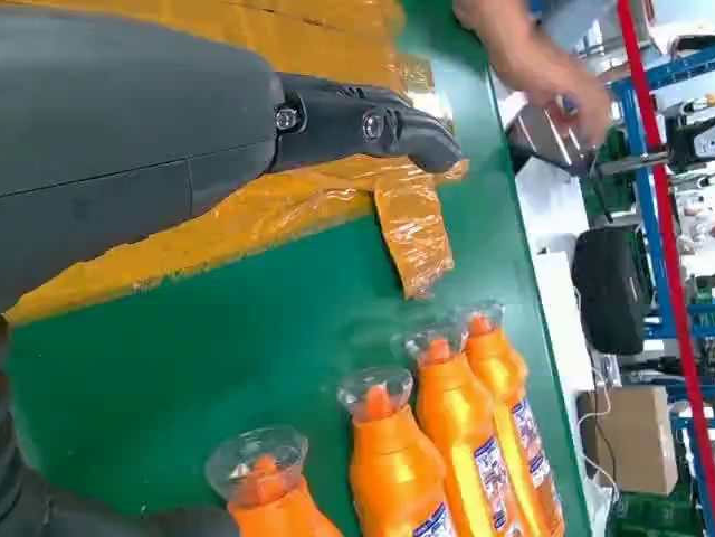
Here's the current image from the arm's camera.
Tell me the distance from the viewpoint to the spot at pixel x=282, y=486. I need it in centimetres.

27.3

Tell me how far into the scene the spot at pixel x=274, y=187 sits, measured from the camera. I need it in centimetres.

35.1

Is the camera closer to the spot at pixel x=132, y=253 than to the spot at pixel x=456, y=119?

yes

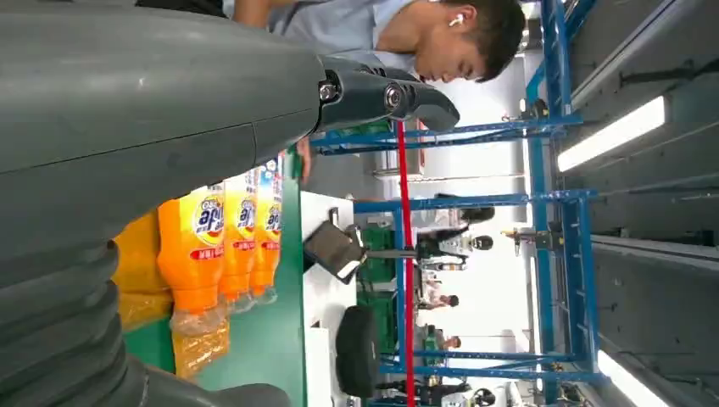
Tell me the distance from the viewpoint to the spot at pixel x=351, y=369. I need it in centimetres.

103.4

